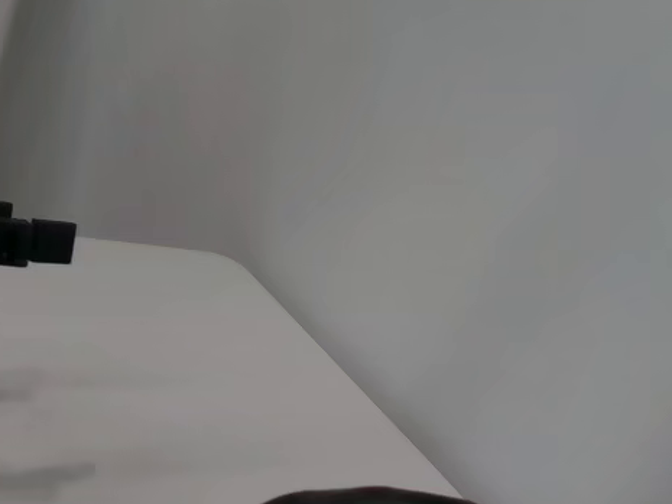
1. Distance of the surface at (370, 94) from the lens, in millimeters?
The camera is separated from the surface at (370, 94) by 675 mm.
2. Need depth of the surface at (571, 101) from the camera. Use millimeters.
The distance between the lens and the surface at (571, 101) is 525 mm.
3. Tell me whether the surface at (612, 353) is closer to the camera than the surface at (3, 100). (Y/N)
Y
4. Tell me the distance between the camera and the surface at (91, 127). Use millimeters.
Relative to the camera, the surface at (91, 127) sits at a depth of 1084 mm.
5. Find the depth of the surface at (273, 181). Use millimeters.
Relative to the camera, the surface at (273, 181) sits at a depth of 764 mm.
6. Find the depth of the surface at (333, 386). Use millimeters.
Seen from the camera, the surface at (333, 386) lies at a depth of 606 mm.
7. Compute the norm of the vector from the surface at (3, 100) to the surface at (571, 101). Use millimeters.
The Euclidean distance from the surface at (3, 100) to the surface at (571, 101) measures 1055 mm.
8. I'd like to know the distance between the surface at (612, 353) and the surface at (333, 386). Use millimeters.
The distance of the surface at (612, 353) from the surface at (333, 386) is about 200 mm.
